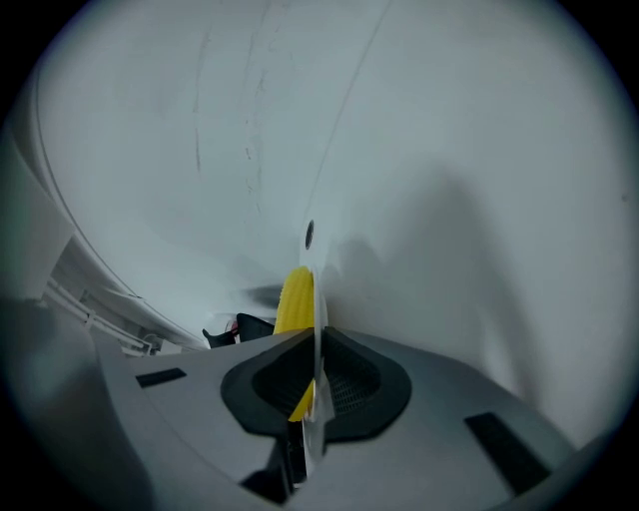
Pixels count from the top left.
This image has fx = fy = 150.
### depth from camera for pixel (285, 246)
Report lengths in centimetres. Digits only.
52.1

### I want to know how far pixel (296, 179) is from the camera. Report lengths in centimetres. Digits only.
34.6

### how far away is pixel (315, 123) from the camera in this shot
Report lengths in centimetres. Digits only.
25.4

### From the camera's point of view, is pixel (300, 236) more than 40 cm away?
Yep.

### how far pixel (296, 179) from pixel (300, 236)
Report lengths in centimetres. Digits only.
18.8

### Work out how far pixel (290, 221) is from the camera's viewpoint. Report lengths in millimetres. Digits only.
442

